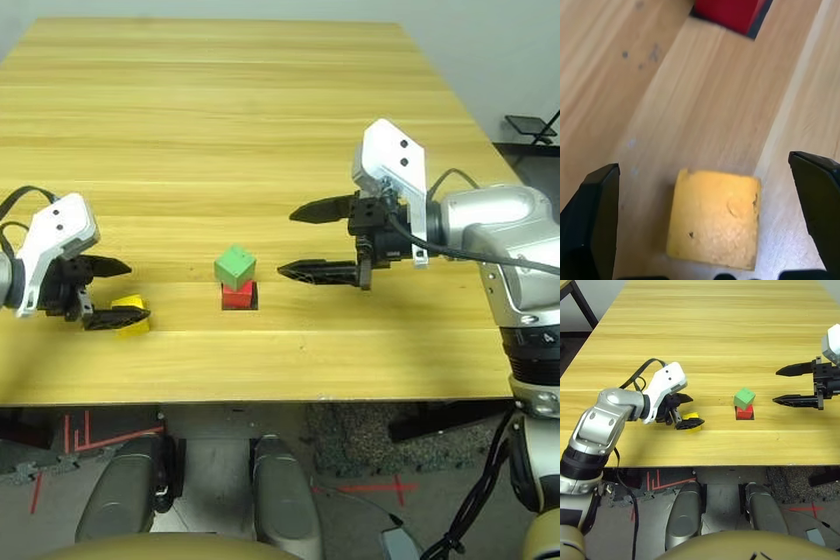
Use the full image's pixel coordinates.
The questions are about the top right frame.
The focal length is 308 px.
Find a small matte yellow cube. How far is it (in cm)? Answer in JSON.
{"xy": [714, 217], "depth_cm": 14.1}
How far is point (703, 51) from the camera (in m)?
0.211
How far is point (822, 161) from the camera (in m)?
0.103
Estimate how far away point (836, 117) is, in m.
0.197
